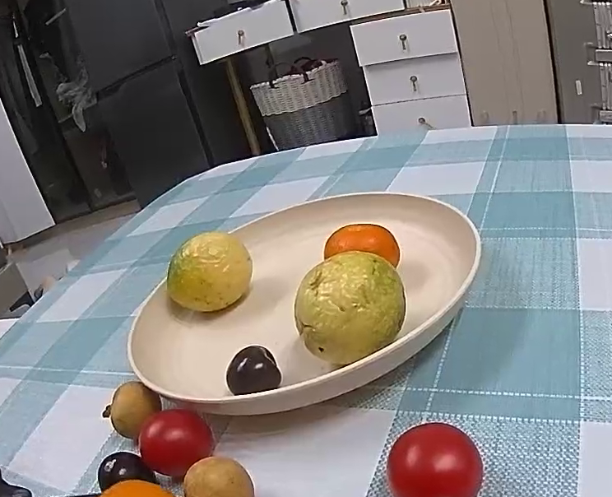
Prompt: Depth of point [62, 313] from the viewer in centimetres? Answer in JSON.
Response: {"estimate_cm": 44.5}

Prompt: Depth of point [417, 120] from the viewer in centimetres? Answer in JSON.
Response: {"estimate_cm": 181.7}

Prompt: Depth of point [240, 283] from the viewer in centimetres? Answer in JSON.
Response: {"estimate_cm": 31.1}

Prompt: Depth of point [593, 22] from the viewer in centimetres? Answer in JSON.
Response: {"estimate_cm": 136.5}

